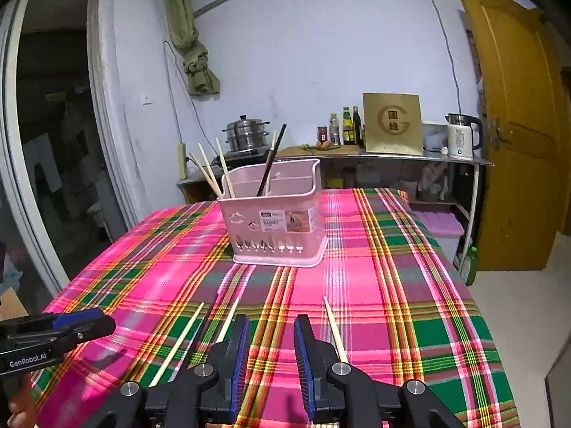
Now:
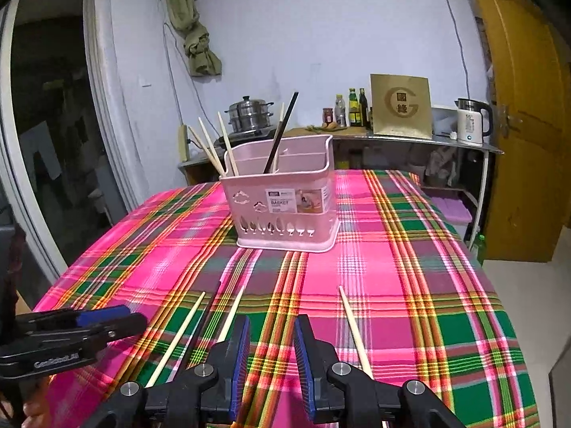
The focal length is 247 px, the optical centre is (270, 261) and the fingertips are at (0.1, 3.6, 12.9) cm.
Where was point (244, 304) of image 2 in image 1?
[239, 313]
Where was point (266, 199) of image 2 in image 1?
[259, 219]
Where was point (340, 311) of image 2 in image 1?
[324, 318]
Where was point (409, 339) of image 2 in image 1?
[386, 342]
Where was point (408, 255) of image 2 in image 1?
[389, 268]
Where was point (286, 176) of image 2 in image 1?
[277, 198]
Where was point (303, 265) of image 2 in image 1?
[292, 278]
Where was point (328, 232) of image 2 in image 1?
[315, 249]
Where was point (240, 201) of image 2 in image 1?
[235, 221]
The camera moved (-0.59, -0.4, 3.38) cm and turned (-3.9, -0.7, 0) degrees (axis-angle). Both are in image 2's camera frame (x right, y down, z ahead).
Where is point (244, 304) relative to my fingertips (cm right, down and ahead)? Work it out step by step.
In image 1: (239, 313)
Lens distortion: small
Corrected for the turn = (239, 313) rotated by (3.9, 0.7, 0) degrees = (242, 296)
Disparity in y = 296 − 304 = -8 px, too small to triangulate
Depth by eye ≈ 26.6 cm
Right of the camera = (x − centre x) × depth / focal length = (244 − 270) × 26.6 / 247 = -2.8 cm
Down from the camera = (y − centre y) × depth / focal length = (304 − 261) × 26.6 / 247 = 4.6 cm
From the fingertips = (right, down, depth) − fingertips = (-2.8, 4.6, 26.6) − (0.1, 3.6, 12.9) = (-2.9, 1.0, 13.7) cm
Would the fingertips close on that exact spot? no
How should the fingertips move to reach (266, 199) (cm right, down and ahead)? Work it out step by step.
In image 1: (259, 219)
Lens distortion: small
Corrected for the turn = (259, 219) rotated by (3.9, 0.7, 0) degrees = (262, 201)
Disparity in x = 262 − 266 = -4 px, too small to triangulate
Depth by eye ≈ 30.7 cm
Right of the camera ≈ -0.4 cm
Down from the camera ≈ -7.9 cm
From the fingertips = (right, down, depth) − fingertips = (-0.4, -7.9, 30.7) − (0.1, 3.6, 12.9) = (-0.5, -11.5, 17.8) cm
Would the fingertips close on that exact spot? no
